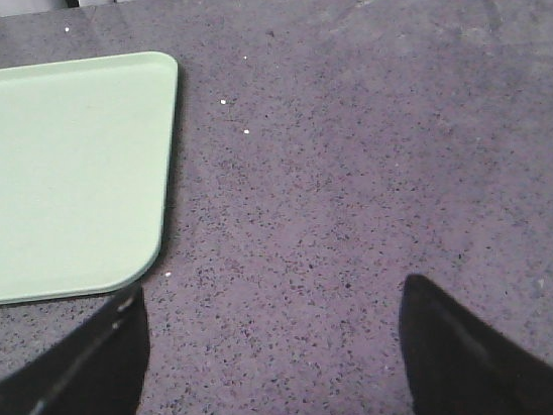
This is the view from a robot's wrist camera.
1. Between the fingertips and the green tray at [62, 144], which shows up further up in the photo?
the green tray at [62, 144]
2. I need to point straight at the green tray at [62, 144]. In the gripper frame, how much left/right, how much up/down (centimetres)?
left 18.4 centimetres / down 5.0 centimetres
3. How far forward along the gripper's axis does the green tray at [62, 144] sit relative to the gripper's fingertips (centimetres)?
31.3 centimetres
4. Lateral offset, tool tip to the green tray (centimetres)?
left 18.4 centimetres
